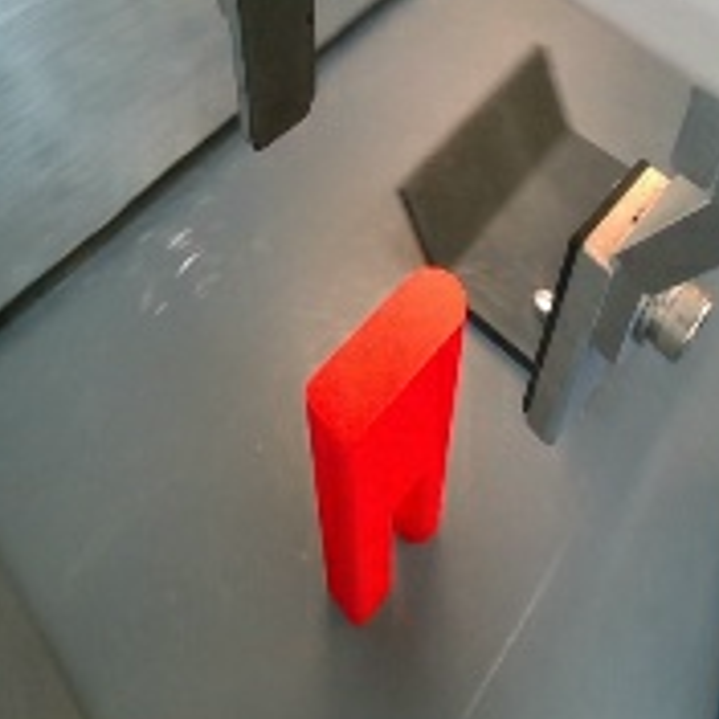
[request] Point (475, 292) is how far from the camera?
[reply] It's about 309 millimeters away.
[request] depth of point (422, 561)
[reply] The camera is 255 millimeters from point (422, 561).
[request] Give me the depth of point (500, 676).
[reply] Depth: 234 millimeters.
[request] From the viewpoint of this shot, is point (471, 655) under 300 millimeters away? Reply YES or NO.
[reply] YES
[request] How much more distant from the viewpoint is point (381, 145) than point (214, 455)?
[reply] That's about 91 millimeters.
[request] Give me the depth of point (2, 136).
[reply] Roughly 308 millimeters.
